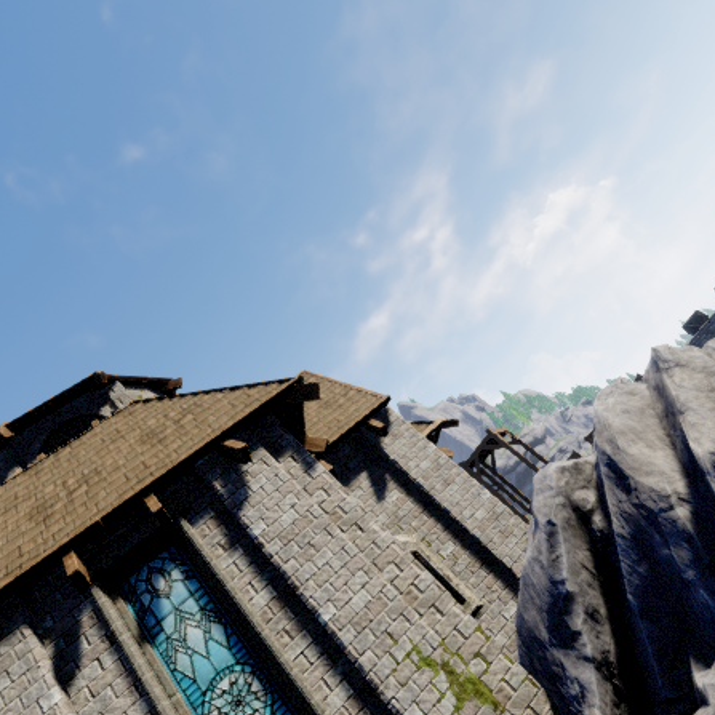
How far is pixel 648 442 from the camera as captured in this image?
6575 mm

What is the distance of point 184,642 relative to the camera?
21.6ft

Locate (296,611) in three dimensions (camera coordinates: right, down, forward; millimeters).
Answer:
(-834, 3414, 6715)

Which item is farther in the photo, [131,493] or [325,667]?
[131,493]

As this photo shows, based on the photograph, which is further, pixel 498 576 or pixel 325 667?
pixel 498 576

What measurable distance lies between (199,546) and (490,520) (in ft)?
19.8

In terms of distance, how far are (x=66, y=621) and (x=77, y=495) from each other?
1.93 metres

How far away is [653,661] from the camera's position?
587 cm

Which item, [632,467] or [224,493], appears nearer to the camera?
[632,467]

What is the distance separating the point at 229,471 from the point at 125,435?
8.97 ft

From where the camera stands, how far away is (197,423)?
27.9 ft

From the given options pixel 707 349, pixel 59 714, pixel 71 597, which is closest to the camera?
pixel 59 714

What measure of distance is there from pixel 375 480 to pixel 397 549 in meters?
3.90

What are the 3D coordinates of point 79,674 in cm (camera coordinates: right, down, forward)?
(-351, 400, 614)

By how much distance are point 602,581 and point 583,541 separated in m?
0.51

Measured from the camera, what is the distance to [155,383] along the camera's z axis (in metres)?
14.6

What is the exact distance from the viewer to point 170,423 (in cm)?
890

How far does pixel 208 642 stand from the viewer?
659 cm

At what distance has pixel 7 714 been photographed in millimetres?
5669

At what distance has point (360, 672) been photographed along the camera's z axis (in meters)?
6.17

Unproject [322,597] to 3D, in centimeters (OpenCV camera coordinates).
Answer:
(-49, 318, 664)

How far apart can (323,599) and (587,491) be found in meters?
3.81

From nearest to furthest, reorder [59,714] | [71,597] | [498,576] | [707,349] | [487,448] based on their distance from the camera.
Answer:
[59,714]
[71,597]
[707,349]
[498,576]
[487,448]
